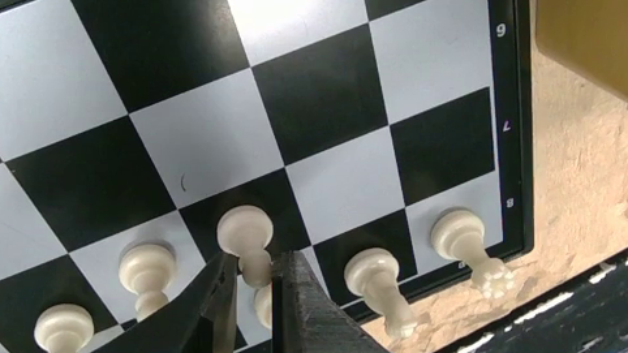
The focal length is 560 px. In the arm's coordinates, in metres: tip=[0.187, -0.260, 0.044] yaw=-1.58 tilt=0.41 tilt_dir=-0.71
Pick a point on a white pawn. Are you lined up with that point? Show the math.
White pawn: pixel (374, 265)
Going straight down, the gripper lands at: (253, 237)
Error right in the image ≈ 0.038 m
Error up in the image ≈ -0.018 m
Image right, in the arm's axes = (cos(yaw), sin(yaw)) = (cos(-1.58), sin(-1.58)) = (-0.009, -1.000)
Image up, in the arm's axes = (-sin(yaw), cos(yaw)) = (1.000, -0.009)
Move = error right × image right + error up × image up = 0.038 × (-0.009, -1.000) + (-0.018) × (1.000, -0.009) = (-0.018, -0.038) m
Goal = tip + move = (0.187, -0.260) + (-0.018, -0.038) = (0.169, -0.298) m
Length of the move = √((-0.018)² + (-0.038)²) = 0.042 m
Lined up (within 0.02 m)? 0.042 ≥ 0.02, so no
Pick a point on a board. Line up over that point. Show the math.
Board: pixel (78, 47)
Going straight down, the gripper lands at: (253, 237)
Error right in the image ≈ -0.038 m
Error up in the image ≈ 0.058 m
Image right, in the arm's axes = (cos(yaw), sin(yaw)) = (cos(-1.58), sin(-1.58)) = (-0.009, -1.000)
Image up, in the arm's axes = (-sin(yaw), cos(yaw)) = (1.000, -0.009)
Move = error right × image right + error up × image up = -0.038 × (-0.009, -1.000) + 0.058 × (1.000, -0.009) = (0.058, 0.037) m
Goal = tip + move = (0.187, -0.260) + (0.058, 0.037) = (0.245, -0.223) m
Length of the move = √(0.058² + 0.037²) = 0.069 m
Lined up before moving (within 0.02 m)? 0.069 ≥ 0.02, so no
